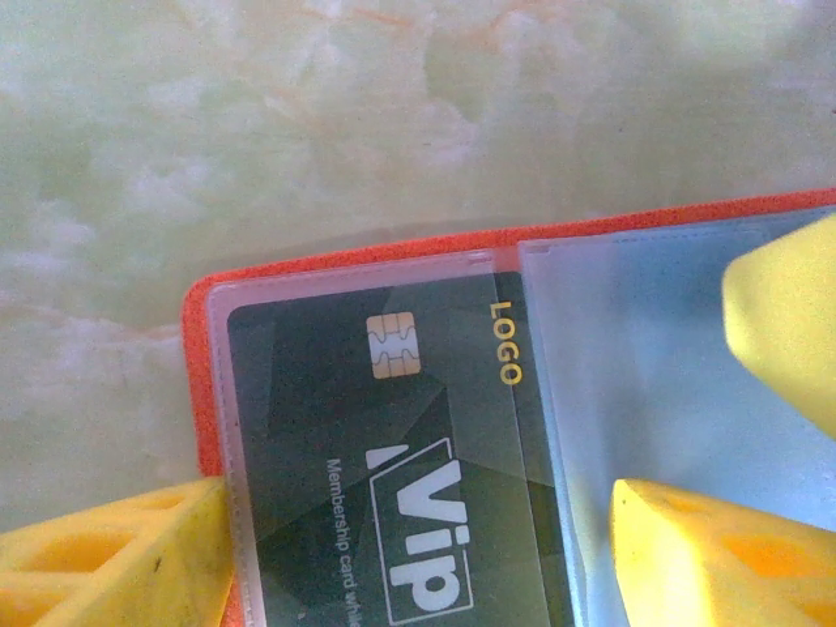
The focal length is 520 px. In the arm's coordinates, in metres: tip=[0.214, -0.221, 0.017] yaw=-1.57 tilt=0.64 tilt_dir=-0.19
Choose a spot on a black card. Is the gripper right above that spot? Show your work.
Black card: pixel (399, 466)
Spot straight below the gripper: (423, 473)
Offset right in the image: about -0.005 m
Offset up in the image: about 0.001 m
Image right, in the arm's axes = (cos(yaw), sin(yaw)) = (cos(-1.57), sin(-1.57)) = (0.001, -1.000)
Image up, in the arm's axes = (-sin(yaw), cos(yaw)) = (1.000, 0.001)
Move = offset right * image right + offset up * image up = -0.005 * (0.001, -1.000) + 0.001 * (1.000, 0.001) = (0.001, 0.005) m
Target = tip + move = (0.214, -0.221) + (0.001, 0.005) = (0.215, -0.216) m
Length of the move = sqrt(0.001^2 + 0.005^2) = 0.005 m
Lined up (within 0.02 m)? 0.005 < 0.02, so yes
